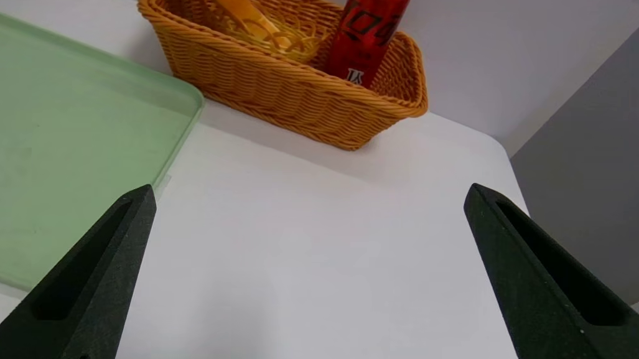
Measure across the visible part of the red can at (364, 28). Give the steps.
True span ≈ 5.3 cm
Opposite edges: (341, 18), (390, 40)
Span in pixels = √((390 − 341)² + (40 − 18)²) = 54 px
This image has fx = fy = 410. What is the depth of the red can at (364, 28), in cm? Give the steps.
Distance from the camera = focal length × true span / span in pixels = 410 × 5.3 / 54 = 40.2 cm
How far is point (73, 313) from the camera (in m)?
0.07
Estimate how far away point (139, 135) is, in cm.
37.0
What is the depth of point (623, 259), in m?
0.68
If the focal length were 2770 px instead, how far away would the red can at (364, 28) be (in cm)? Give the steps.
Distance from the camera = focal length × true span / span in pixels = 2770 × 5.3 / 54 = 271.9 cm
